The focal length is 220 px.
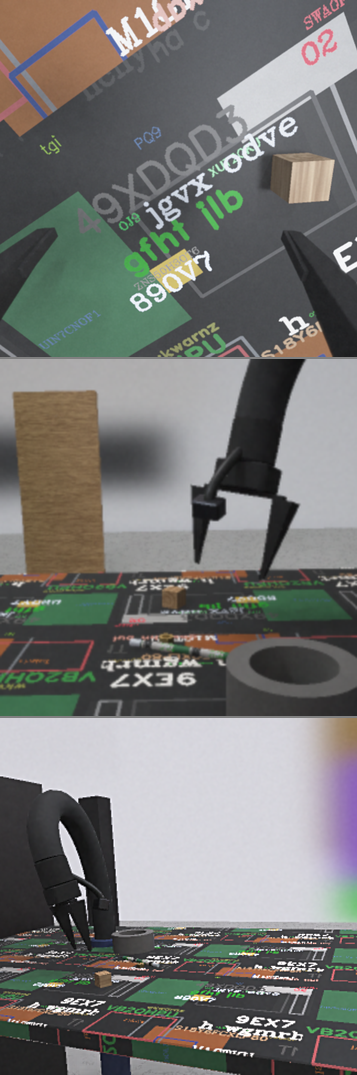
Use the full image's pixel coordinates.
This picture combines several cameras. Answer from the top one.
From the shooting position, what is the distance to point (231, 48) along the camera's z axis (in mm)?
125

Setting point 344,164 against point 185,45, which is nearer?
point 185,45

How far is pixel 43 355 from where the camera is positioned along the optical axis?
18.4 cm

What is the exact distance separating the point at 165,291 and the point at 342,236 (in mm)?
146

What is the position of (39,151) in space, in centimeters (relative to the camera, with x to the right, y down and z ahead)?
(-8.4, -1.7, 13.8)

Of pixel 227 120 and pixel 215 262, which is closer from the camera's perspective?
pixel 227 120

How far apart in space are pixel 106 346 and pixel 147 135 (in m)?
0.178

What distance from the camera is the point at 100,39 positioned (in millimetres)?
122

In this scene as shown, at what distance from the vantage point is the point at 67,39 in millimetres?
122

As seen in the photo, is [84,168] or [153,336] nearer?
[84,168]

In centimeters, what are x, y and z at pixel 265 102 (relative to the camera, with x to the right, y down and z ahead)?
(5.5, -4.8, 13.4)

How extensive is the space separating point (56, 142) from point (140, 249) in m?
0.090

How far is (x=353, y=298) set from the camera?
0.181 ft

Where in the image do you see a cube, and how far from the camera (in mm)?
[301, 177], 122 mm

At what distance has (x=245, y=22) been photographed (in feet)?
0.399

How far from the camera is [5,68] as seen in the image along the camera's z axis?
0.411 ft

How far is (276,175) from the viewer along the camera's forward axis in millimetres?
140

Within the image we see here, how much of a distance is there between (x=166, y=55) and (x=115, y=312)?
0.620ft
